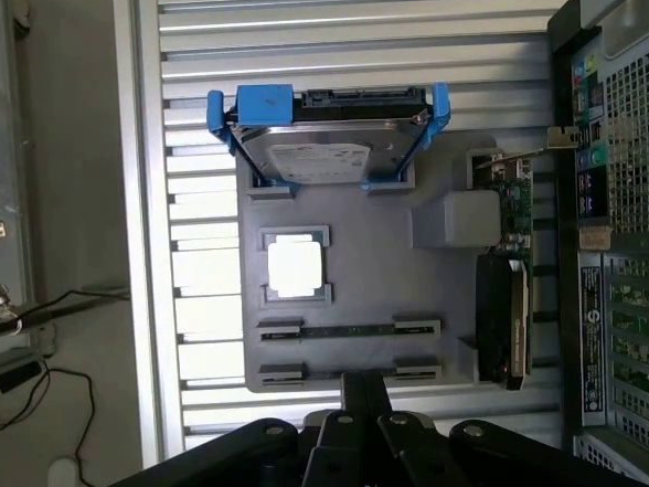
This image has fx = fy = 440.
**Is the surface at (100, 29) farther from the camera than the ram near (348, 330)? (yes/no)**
yes

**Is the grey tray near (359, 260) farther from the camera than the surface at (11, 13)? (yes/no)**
no

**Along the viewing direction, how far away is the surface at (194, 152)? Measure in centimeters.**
37.2 cm

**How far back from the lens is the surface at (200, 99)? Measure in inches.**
14.7 in

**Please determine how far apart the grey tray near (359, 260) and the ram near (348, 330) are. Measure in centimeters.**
5.9 cm

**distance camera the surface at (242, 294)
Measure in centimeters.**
36.1 cm

